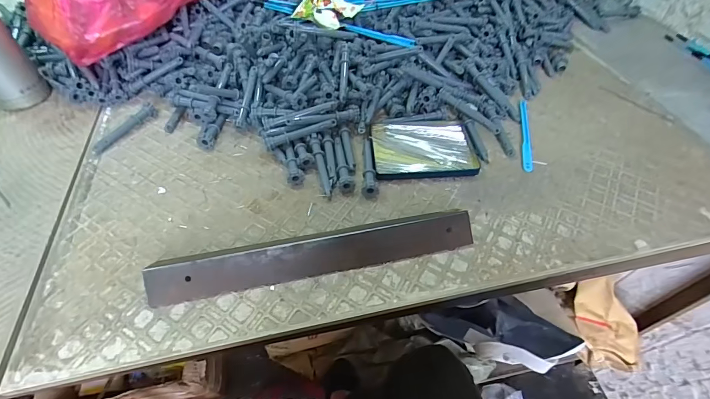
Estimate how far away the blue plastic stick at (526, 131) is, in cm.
48.1
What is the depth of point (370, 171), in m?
0.422
